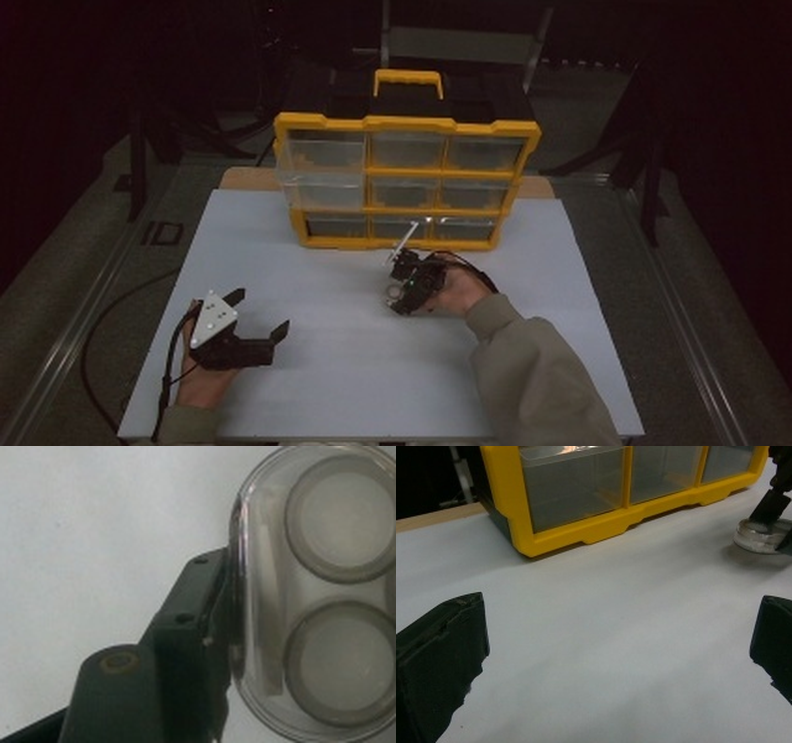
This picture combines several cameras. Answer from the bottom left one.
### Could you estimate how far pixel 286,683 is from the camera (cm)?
8.4

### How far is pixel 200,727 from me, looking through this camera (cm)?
7.5

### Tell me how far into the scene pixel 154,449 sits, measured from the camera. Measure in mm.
138

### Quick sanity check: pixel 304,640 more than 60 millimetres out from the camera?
Yes.

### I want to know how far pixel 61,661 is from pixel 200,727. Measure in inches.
3.3

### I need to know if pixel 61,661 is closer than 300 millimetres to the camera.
Yes.

